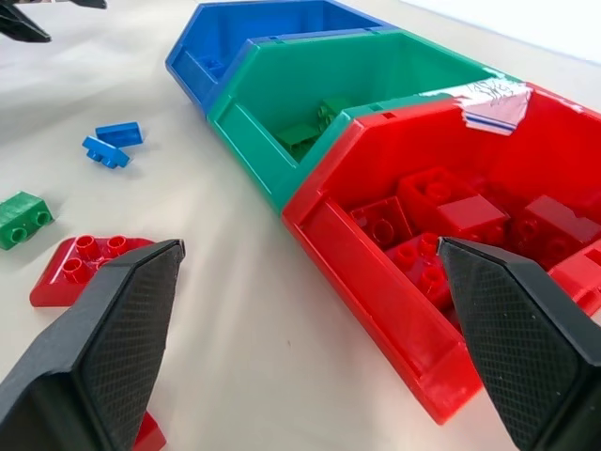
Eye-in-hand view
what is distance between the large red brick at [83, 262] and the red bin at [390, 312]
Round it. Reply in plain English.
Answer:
Around 0.15 m.
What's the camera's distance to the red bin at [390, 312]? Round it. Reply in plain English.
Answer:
It's roughly 0.15 m from the lens.
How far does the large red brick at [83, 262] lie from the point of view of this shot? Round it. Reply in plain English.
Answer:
Around 0.18 m.
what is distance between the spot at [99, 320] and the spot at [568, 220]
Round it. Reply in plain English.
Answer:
About 0.21 m, straight-line.
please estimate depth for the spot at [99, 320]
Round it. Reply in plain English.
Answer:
Maybe 0.06 m.
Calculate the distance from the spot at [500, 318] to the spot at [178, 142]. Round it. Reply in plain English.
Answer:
0.28 m or so.
